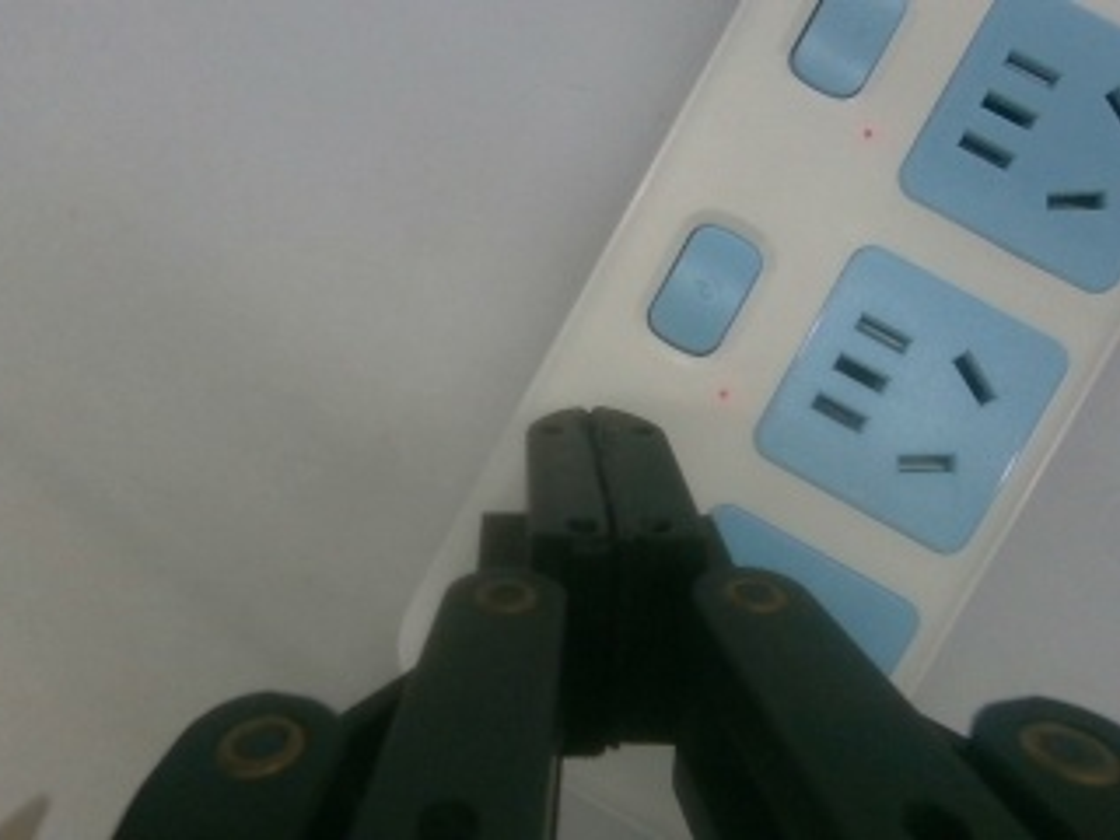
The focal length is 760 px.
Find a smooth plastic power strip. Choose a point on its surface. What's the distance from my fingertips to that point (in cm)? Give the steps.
Where the fingertips would meet: pixel (580, 464), depth ≈ 11.2 cm
Smooth plastic power strip: pixel (939, 159), depth ≈ 10.8 cm
Ahead = object depth − fingertip depth = 10.8 − 11.2 = -0.4 cm
Right of the fingertips ≈ 5.1 cm
Down from the fingertips ≈ -4.4 cm
Distance = √(ahead² + right² + down²) = √((-0.4)² + 5.1² + (-4.4)²) = 6.7 cm
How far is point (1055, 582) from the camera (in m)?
0.136
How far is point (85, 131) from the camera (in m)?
0.145
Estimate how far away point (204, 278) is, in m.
0.144
